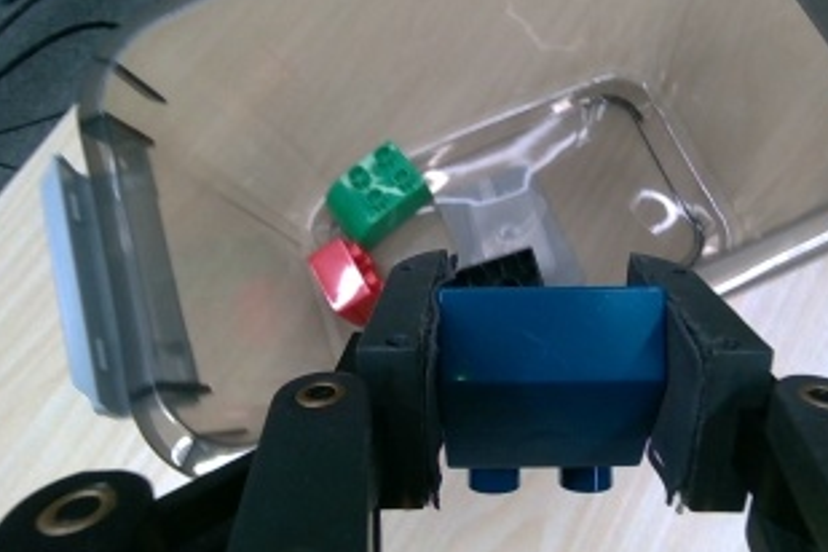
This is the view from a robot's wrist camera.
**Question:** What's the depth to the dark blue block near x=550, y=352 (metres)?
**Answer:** Depth: 0.088 metres.

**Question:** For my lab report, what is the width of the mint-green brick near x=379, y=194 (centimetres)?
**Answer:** It's about 4.5 centimetres across.

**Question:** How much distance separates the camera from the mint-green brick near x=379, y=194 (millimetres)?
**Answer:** Maybe 280 millimetres.

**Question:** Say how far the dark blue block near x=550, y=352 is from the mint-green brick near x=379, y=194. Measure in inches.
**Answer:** I'd say 8.2 inches.

